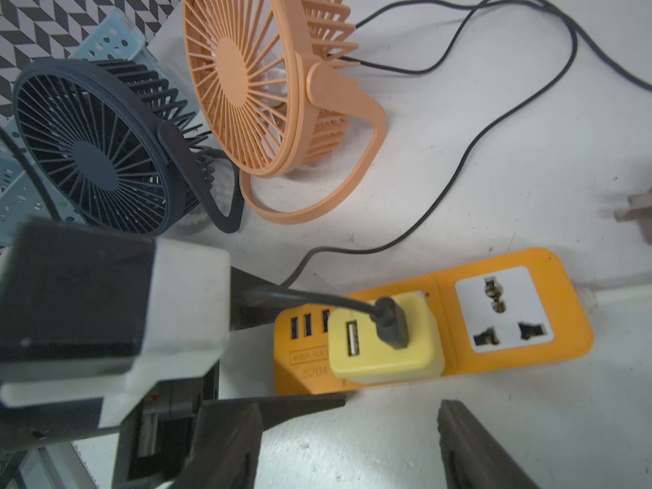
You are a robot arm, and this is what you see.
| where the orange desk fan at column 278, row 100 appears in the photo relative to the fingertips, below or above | above |
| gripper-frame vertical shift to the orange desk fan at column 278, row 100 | up 9.1 cm |
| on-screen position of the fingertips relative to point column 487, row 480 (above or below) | above |
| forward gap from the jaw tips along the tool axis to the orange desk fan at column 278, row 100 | 12.3 cm |
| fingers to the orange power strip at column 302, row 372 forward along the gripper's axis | 4.9 cm |
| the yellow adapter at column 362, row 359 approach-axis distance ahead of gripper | 2.4 cm |
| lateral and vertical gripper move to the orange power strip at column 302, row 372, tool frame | left 1.9 cm / down 3.8 cm |
